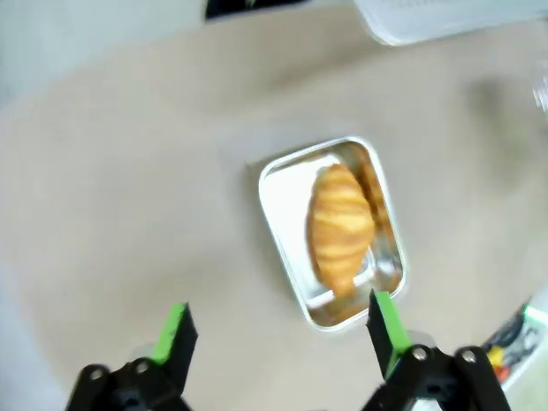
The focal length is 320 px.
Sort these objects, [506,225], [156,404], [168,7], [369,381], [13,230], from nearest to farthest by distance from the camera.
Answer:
[156,404], [13,230], [369,381], [506,225], [168,7]

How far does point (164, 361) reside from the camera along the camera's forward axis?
0.100 metres

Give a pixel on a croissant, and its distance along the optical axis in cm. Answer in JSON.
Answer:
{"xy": [339, 224], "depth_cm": 32.1}

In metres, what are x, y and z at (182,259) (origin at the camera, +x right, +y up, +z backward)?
(-0.097, -0.056, -0.323)

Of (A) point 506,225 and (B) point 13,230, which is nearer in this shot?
(B) point 13,230

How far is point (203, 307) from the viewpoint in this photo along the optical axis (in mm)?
330

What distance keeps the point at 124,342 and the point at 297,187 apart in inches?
10.31

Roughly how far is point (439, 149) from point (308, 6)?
0.859 ft

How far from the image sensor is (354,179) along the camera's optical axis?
33.8cm

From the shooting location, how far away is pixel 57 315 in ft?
0.933

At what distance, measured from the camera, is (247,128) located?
0.335 meters

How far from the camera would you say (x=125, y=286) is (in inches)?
12.10

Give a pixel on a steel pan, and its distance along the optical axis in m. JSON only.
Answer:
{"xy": [282, 224], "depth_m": 0.347}

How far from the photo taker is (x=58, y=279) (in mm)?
286

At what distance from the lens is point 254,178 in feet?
1.114

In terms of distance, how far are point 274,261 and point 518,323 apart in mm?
761

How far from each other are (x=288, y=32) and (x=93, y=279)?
1.165ft

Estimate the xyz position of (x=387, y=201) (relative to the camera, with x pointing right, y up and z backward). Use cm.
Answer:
(12.1, 0.6, -32.5)

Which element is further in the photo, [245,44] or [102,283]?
[245,44]
